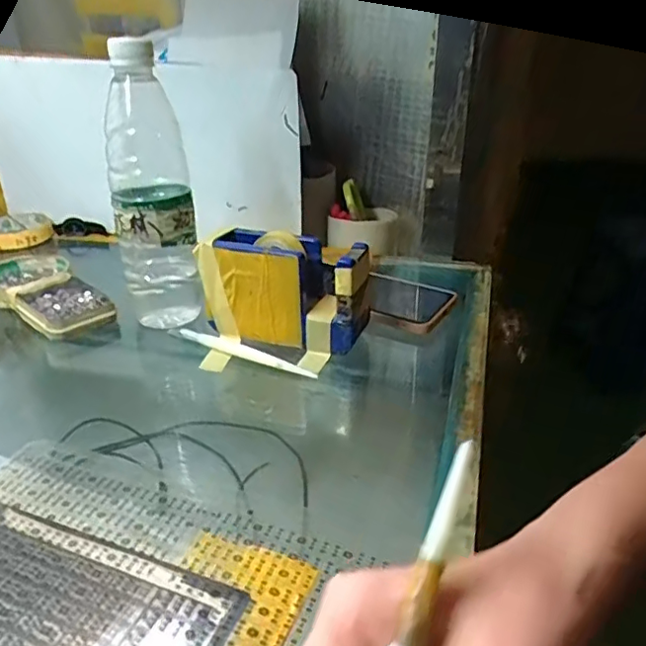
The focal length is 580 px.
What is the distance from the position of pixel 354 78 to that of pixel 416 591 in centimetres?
68.0

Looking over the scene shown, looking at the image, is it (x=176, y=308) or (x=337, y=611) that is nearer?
(x=337, y=611)

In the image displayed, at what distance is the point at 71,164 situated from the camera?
732mm

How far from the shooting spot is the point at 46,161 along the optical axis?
0.745 m

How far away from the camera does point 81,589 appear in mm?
262

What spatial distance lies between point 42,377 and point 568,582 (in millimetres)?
774

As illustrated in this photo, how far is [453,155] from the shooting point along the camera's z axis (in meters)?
0.631

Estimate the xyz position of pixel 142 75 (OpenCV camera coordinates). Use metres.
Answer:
(-0.137, -0.188, 0.438)

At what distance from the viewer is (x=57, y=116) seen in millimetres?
700

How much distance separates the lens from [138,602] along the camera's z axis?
25.5cm

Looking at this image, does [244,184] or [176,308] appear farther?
[244,184]

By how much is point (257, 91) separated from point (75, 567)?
1.592 feet

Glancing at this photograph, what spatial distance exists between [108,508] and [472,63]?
49.9 cm

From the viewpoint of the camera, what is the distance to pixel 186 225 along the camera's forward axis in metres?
0.479

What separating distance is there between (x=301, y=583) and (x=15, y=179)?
0.726 m

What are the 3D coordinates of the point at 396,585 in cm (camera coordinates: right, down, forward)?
(2.2, 8.0, 17.6)

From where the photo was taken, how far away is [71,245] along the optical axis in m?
0.754

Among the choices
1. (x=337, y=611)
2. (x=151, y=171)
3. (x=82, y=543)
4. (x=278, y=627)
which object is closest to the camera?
(x=337, y=611)

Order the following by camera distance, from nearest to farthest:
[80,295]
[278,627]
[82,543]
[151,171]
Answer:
[278,627], [82,543], [151,171], [80,295]

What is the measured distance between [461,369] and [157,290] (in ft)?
0.857

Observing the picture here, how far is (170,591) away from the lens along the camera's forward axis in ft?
0.848

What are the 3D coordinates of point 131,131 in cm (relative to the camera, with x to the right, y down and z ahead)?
(-14.6, -14.6, 44.0)

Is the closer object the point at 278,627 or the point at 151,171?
the point at 278,627
